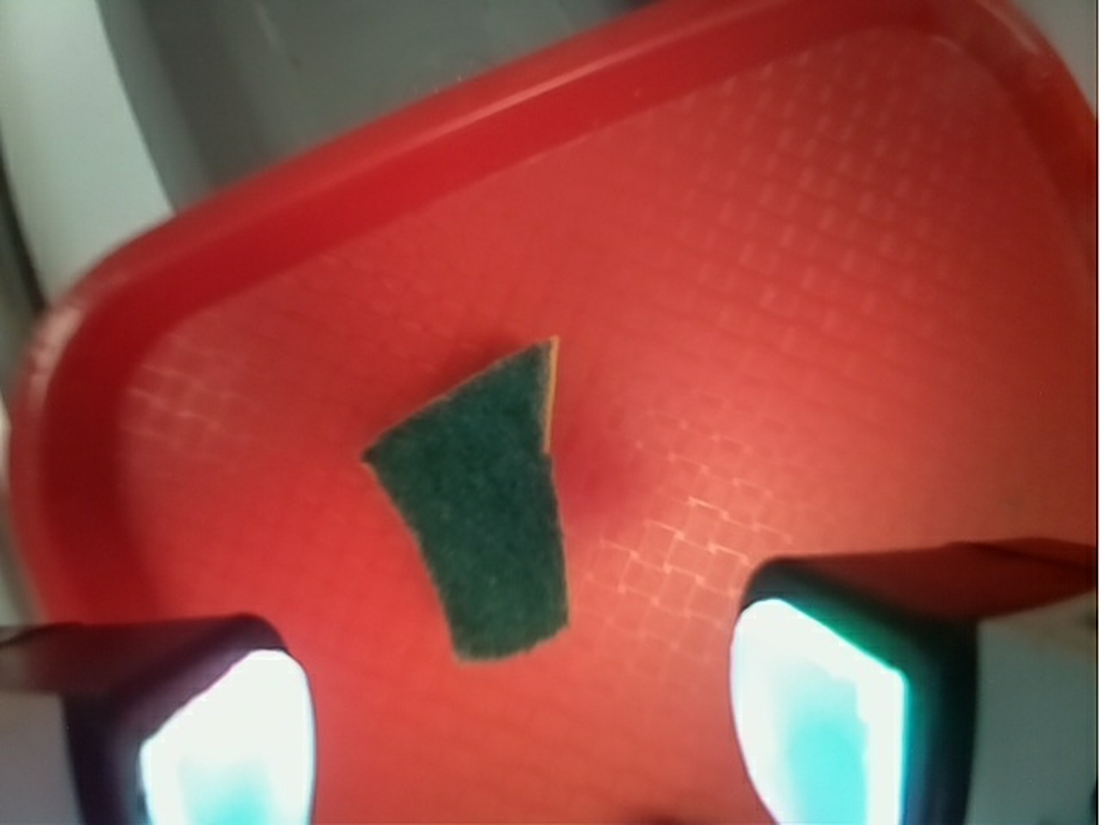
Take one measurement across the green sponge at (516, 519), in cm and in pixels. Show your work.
Physical size ≈ 4.9 cm
Edges: (455, 389), (565, 622)
Size in pixels = √((565 − 455)² + (622 − 389)²) = 258 px
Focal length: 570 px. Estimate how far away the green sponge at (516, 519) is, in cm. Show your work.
Depth = focal length × physical size / size in pixels = 570 × 4.9 / 258 = 10.8 cm
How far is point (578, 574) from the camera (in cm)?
13.5
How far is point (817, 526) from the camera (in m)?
0.135
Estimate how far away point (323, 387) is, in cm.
13.7
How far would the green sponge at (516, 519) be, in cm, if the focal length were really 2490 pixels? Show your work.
Depth = focal length × physical size / size in pixels = 2490 × 4.9 / 258 = 47.3 cm
